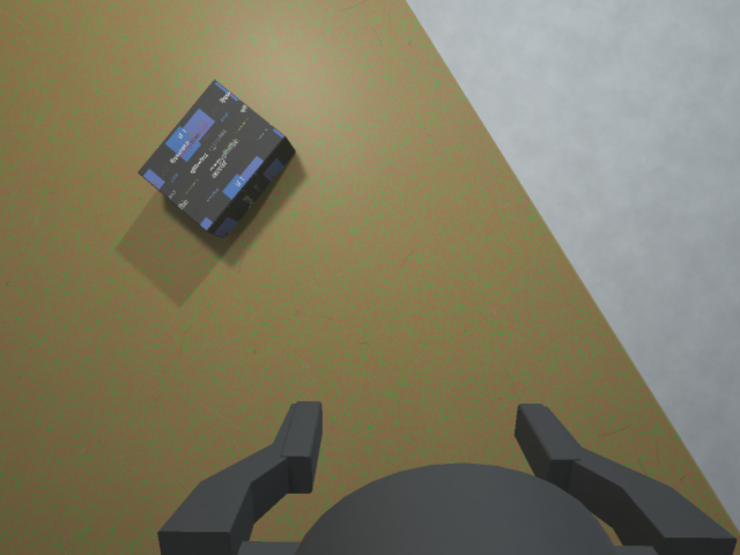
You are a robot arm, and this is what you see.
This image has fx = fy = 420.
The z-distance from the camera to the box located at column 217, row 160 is 28.5 cm.
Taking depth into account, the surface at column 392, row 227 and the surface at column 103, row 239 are 22.1 cm apart.
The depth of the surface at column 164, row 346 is 31.0 cm.
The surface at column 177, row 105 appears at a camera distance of 32.1 cm.
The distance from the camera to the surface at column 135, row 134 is 32.3 cm.
